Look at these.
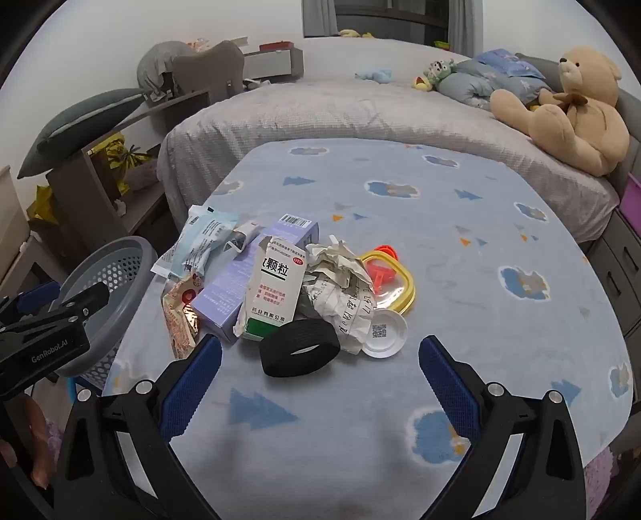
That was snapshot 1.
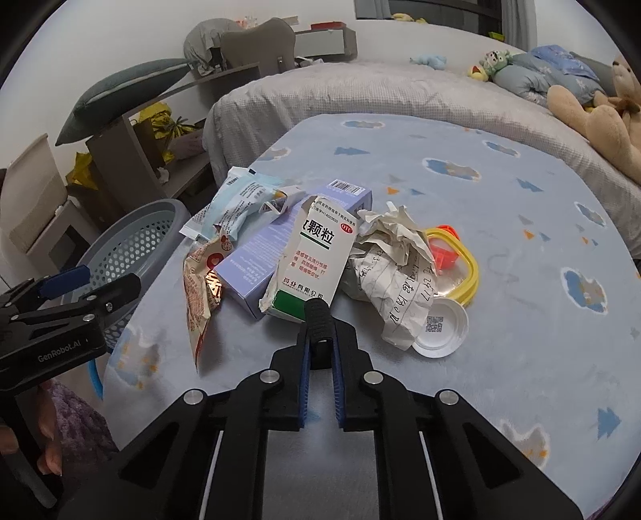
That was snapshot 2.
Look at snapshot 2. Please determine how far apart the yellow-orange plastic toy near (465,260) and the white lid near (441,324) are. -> It's about 5.4 cm.
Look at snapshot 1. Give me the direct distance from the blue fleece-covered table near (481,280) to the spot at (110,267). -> Roughly 59.8 cm in a straight line.
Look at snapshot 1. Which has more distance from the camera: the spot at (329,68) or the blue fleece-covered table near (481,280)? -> Probably the spot at (329,68).
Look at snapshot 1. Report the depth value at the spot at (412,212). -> Approximately 32.7 cm.
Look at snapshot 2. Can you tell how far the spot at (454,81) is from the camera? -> It's about 62.7 cm away.
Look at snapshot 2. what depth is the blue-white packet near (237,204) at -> Its depth is about 23.6 cm.
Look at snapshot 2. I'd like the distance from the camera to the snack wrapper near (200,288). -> Depth: 16.2 cm.
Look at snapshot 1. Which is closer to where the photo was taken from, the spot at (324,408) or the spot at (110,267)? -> I'd say the spot at (324,408).
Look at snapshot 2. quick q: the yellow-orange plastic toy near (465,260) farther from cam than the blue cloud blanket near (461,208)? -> No.
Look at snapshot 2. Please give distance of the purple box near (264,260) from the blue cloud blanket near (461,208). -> ~21.7 cm
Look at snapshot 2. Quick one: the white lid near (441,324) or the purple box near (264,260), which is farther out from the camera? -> Farther: the purple box
